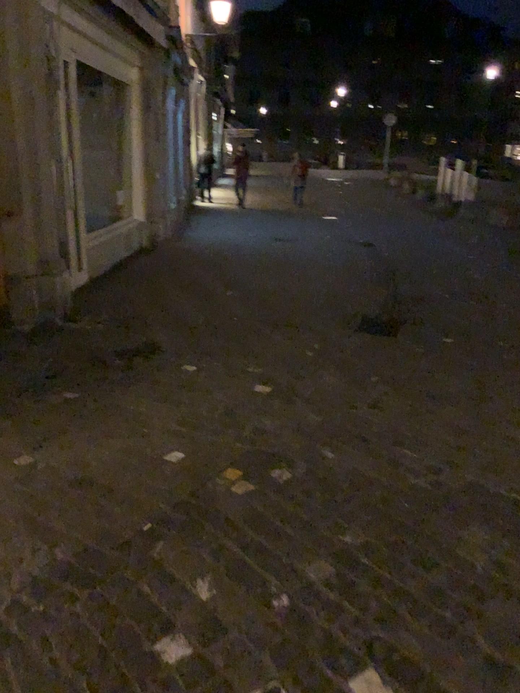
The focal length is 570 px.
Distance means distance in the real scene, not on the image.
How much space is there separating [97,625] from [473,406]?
8.24 ft

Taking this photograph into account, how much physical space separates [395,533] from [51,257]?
383 centimetres

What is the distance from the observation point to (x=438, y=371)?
13.3ft

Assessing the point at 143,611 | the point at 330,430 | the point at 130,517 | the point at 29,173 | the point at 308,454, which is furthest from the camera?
the point at 29,173

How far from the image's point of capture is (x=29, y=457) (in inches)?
103

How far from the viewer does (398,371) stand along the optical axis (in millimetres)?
4031

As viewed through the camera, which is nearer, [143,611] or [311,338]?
[143,611]

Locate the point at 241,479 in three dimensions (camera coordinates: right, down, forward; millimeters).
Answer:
(-78, 610, 2500)

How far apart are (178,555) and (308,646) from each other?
1.87 ft

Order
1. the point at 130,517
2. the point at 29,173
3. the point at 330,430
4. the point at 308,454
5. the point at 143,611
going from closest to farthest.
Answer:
1. the point at 143,611
2. the point at 130,517
3. the point at 308,454
4. the point at 330,430
5. the point at 29,173

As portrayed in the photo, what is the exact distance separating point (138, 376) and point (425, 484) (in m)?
1.98

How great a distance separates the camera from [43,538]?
6.70ft

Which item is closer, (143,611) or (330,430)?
(143,611)

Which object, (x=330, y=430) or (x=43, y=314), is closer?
(x=330, y=430)

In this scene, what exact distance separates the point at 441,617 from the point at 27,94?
14.7 feet

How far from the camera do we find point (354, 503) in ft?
7.66

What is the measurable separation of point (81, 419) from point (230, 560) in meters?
1.41

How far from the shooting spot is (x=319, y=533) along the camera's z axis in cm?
213

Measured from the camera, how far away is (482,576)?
1932 mm

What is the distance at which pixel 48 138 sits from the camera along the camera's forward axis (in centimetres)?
484

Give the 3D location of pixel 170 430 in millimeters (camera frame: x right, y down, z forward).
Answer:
(-456, 473, 2967)

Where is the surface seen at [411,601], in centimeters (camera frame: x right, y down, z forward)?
(48, 82, 180)

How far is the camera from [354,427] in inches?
121
